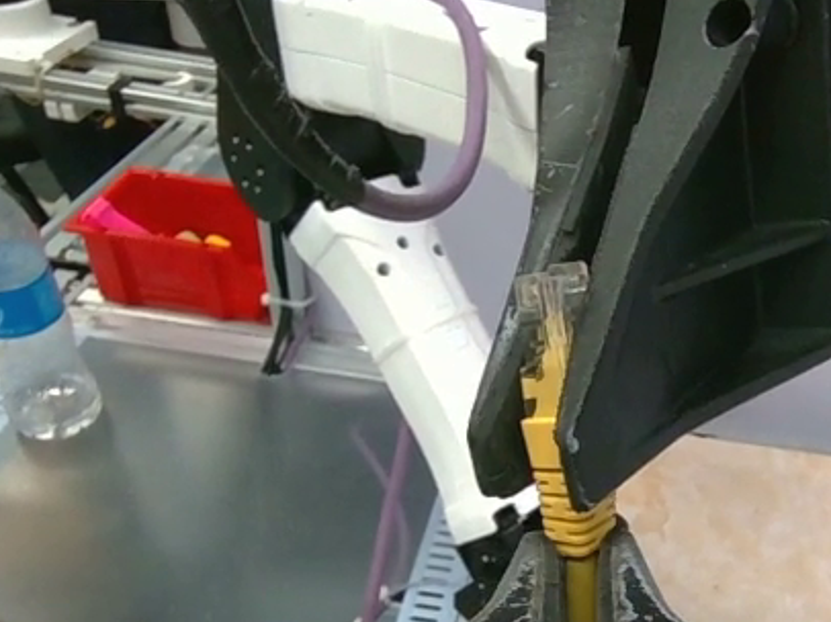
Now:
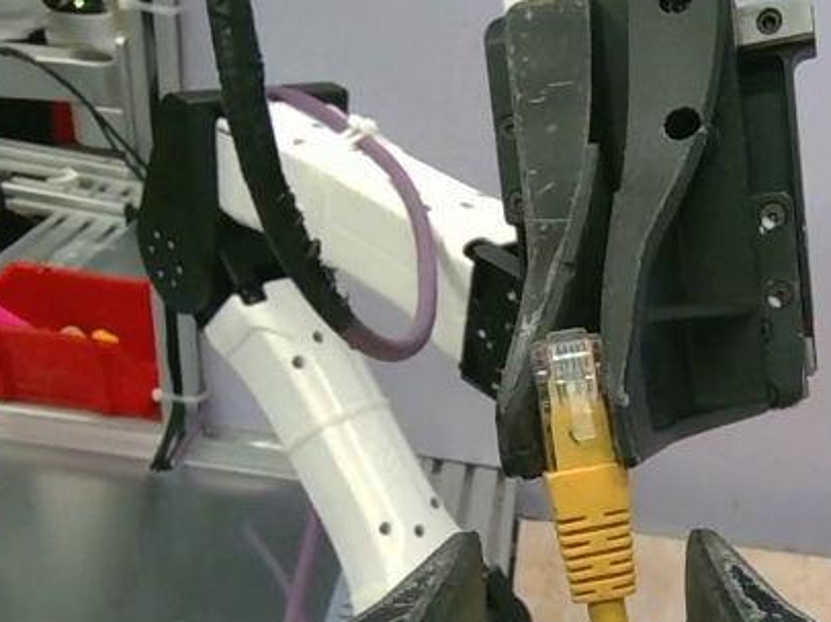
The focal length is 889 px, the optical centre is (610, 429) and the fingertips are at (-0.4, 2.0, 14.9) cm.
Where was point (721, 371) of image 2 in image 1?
[792, 302]
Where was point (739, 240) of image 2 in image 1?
[819, 146]
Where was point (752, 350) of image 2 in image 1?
[828, 279]
